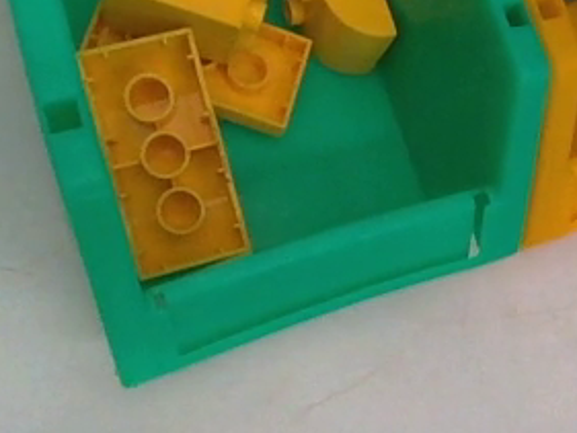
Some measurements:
From the camera, how far is the spot at [298, 7] (millimetres)? No need to be exact.
Answer: 257 mm.
From where this photo was taken, how far away is the spot at [241, 358] (millimetres)? No need to be exact.
Answer: 246 mm.
Estimate how far from the lens the spot at [128, 425] is. (Unit: millimetres) No need to be exact.
Answer: 235 mm.
distance from camera to the spot at [430, 319] (millimetres)? No need to be exact.
Answer: 261 mm.
Give the depth of the spot at [35, 130] relative to the camera. (Unit: millimetres) No need to be exact.
Answer: 249 mm.
Distance of the spot at [364, 167] from the lens (millimetres)? No need to be exact.
Answer: 264 mm.
How far away from the viewer does the spot at [290, 173] sit (millimetres)? No need to be exact.
Answer: 259 mm.
How much distance lies between the spot at [128, 425] and the spot at [430, 319], point to point (millimetres)? No need to be exact.
Answer: 99 mm.
